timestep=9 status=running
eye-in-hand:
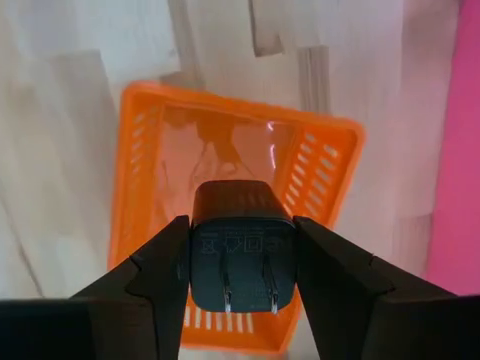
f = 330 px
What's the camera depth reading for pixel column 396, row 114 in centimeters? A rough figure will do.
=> Roughly 21 centimeters
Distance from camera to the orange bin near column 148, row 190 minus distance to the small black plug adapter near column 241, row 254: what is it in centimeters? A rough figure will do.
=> Roughly 11 centimeters
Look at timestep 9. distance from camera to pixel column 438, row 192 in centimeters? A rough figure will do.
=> Roughly 23 centimeters
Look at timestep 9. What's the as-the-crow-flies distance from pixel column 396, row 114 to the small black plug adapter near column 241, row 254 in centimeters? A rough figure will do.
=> Roughly 17 centimeters
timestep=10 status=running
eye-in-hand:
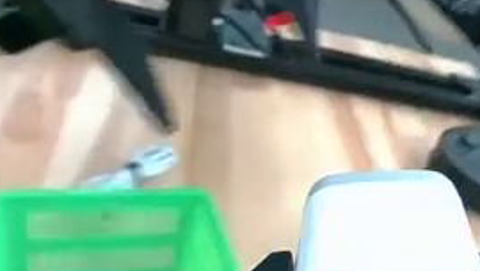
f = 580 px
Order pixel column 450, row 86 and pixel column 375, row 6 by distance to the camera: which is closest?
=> Pixel column 450, row 86
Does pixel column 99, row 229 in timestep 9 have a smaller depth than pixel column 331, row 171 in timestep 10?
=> Yes
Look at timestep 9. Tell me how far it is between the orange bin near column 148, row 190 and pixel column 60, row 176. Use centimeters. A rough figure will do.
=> Roughly 6 centimeters
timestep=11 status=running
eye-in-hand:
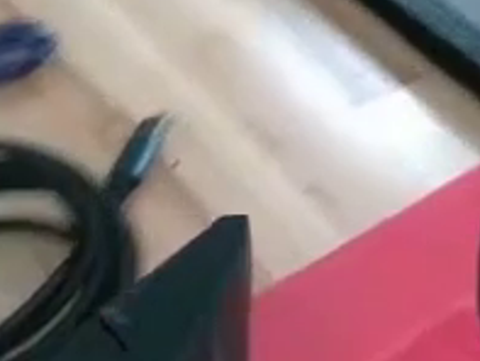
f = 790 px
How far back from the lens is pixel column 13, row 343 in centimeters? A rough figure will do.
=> Roughly 22 centimeters
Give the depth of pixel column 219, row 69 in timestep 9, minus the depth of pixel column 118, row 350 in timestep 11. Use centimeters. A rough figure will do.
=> 12 centimeters
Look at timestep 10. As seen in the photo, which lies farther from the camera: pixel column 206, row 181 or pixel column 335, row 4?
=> Pixel column 335, row 4
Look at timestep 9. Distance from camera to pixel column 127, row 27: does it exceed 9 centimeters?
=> Yes
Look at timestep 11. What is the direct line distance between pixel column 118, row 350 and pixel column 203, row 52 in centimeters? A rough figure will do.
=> Roughly 26 centimeters
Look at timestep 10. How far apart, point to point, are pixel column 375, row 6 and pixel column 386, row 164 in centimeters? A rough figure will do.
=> Roughly 312 centimeters
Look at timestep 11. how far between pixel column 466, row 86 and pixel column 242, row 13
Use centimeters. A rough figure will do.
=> Roughly 10 centimeters
